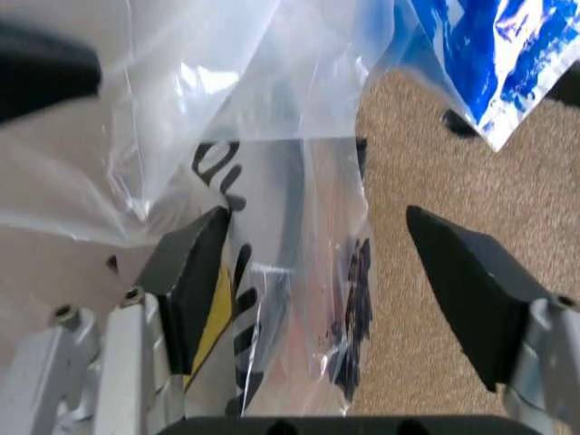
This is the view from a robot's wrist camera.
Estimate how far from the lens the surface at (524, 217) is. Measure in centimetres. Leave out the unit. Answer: 34.6
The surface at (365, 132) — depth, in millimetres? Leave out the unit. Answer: 406
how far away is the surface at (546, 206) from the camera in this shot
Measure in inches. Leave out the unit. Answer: 13.5
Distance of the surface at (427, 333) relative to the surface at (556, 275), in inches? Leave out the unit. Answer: 5.9
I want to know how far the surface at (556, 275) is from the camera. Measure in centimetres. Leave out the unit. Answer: 32.7
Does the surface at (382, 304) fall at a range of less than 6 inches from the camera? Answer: no
